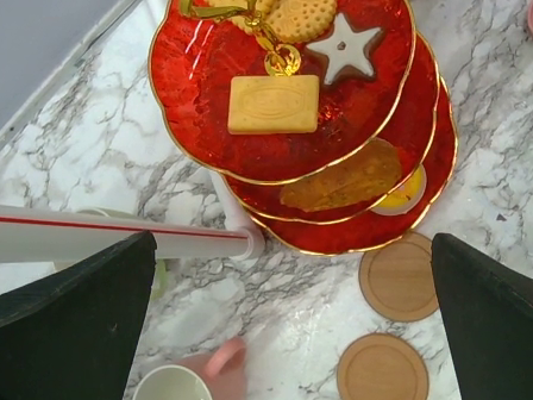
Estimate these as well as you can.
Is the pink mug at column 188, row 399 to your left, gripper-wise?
yes

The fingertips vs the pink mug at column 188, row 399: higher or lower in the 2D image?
higher

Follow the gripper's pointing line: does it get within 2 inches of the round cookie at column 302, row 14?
yes

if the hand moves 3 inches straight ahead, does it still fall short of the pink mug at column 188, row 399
no

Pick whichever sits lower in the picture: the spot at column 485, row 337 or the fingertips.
the spot at column 485, row 337

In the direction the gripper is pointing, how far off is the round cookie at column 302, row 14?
17.8 centimetres

